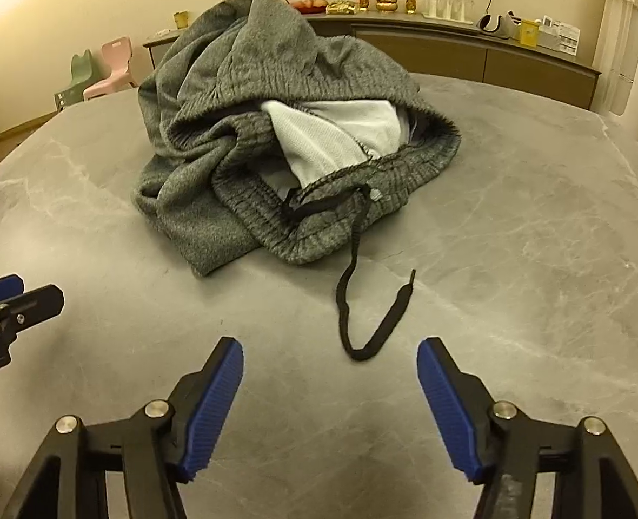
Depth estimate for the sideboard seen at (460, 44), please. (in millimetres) 1065 mm
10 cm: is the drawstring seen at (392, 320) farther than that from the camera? yep
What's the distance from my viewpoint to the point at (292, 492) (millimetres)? 130 mm
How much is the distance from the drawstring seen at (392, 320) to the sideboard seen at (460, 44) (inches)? 54 in
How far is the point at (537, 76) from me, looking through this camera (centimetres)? 104 cm
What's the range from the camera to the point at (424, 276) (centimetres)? 21 cm
